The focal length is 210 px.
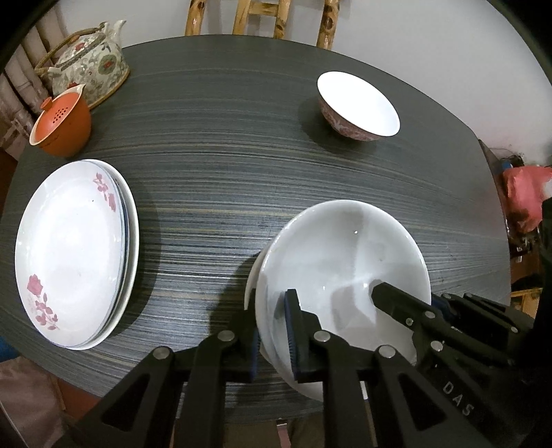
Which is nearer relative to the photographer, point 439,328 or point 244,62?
point 439,328

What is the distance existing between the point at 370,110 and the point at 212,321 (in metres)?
0.31

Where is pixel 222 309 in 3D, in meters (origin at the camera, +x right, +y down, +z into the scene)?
(-0.043, 0.062, 0.171)

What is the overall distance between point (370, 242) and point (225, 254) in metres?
0.12

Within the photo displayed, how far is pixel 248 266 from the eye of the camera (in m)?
0.18

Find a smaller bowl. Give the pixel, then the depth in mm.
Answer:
(358, 103), 227 mm

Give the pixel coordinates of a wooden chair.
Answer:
[264, 8]

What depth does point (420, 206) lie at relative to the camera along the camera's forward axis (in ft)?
0.79

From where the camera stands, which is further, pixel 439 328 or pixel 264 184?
pixel 264 184

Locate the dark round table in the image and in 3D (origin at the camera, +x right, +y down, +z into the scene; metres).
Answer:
[224,145], at (-0.050, -0.097, 0.205)

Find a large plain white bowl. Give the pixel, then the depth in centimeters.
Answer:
[341,261], 13.6 centimeters

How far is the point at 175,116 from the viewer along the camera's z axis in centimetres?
20.3

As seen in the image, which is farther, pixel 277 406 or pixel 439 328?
pixel 277 406

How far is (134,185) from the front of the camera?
0.18m

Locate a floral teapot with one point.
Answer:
(90, 63)

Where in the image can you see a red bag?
(524, 196)

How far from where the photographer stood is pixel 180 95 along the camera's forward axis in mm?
211

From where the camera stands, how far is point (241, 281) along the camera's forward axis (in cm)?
18.0

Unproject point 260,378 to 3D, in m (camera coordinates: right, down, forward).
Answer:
(-0.011, 0.129, 0.163)

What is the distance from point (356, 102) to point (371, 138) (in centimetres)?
7.5

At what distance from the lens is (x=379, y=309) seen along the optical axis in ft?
0.41

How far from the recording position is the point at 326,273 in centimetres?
13.6

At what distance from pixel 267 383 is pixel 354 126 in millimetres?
266
